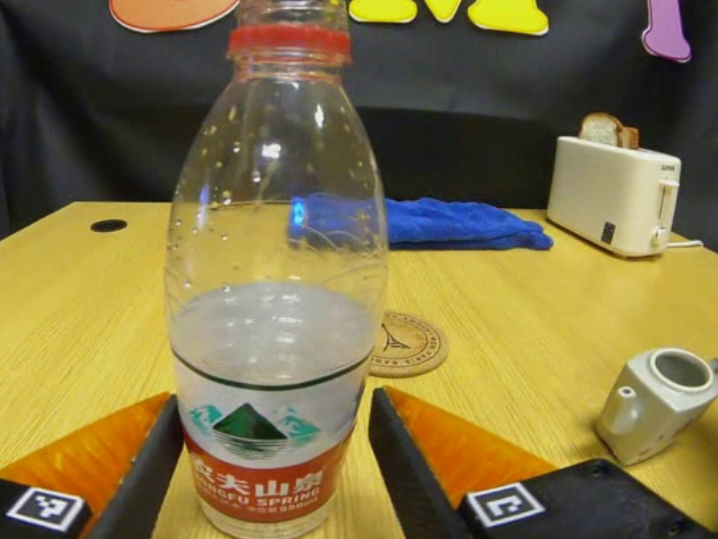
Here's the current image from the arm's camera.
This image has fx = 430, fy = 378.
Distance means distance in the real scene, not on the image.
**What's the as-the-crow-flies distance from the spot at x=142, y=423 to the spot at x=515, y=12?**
Measured point to point, the spot at x=142, y=423 and the spot at x=515, y=12 are 30.4 inches apart.

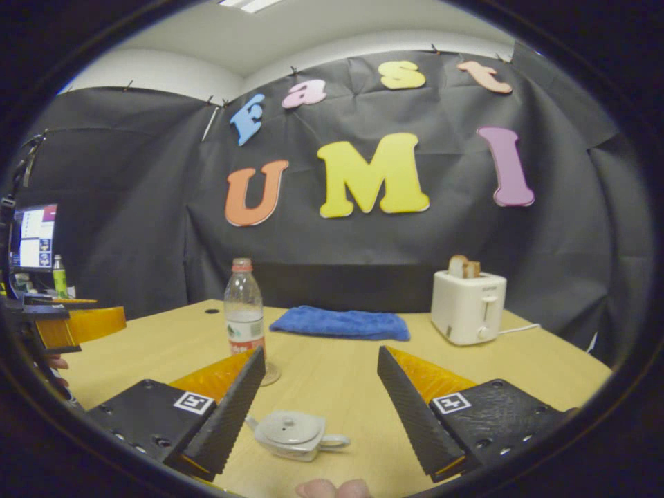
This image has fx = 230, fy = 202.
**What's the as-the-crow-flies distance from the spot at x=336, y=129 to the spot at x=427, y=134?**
Measured point to point, the spot at x=336, y=129 and the spot at x=427, y=134 are 13.6 inches apart.

